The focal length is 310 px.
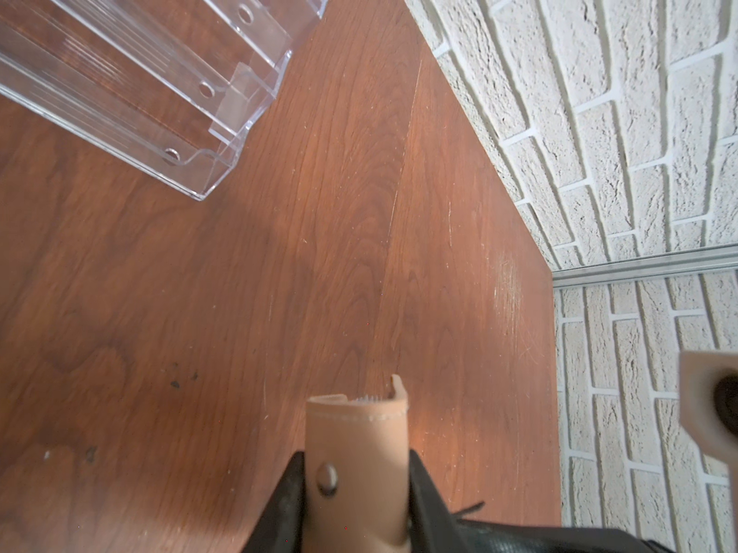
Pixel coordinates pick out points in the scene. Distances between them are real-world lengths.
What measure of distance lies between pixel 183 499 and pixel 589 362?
31.18 inches

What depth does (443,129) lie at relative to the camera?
384mm

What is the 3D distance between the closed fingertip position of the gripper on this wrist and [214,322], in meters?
0.098

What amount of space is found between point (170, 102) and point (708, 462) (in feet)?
2.753

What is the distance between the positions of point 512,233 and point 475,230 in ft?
0.548

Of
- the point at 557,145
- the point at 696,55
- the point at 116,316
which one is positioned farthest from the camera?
the point at 557,145

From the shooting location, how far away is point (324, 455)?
0.073m

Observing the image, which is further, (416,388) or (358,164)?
(416,388)

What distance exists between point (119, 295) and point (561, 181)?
615mm

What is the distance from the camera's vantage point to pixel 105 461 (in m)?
0.113

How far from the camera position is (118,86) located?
133 mm

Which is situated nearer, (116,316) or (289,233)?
(116,316)

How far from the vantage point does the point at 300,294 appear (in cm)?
19.3

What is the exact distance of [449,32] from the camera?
380 millimetres

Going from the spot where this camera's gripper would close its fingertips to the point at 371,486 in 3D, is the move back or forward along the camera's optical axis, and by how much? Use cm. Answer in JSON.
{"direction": "back", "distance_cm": 2.4}

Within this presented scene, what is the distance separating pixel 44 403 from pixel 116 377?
0.070 feet

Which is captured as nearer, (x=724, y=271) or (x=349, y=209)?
(x=349, y=209)

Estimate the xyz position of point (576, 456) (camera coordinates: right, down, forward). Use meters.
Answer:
(0.417, 0.339, 0.631)

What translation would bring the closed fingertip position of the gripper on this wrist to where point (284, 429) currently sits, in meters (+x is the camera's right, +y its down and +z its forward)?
(-0.044, 0.028, 0.078)

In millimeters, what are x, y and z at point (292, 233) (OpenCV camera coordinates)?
(-49, -25, 194)

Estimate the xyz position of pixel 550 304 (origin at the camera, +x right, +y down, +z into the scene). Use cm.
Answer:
(40.9, 6.0, 71.7)

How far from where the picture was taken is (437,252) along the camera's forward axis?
0.339 m

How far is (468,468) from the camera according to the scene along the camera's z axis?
13.16 inches

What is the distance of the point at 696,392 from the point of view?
4.81 inches

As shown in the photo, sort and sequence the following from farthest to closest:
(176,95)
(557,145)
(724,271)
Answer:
(724,271) → (557,145) → (176,95)

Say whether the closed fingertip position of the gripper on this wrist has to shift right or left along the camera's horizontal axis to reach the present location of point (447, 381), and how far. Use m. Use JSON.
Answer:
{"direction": "right", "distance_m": 0.084}

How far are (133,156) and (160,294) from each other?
0.058m
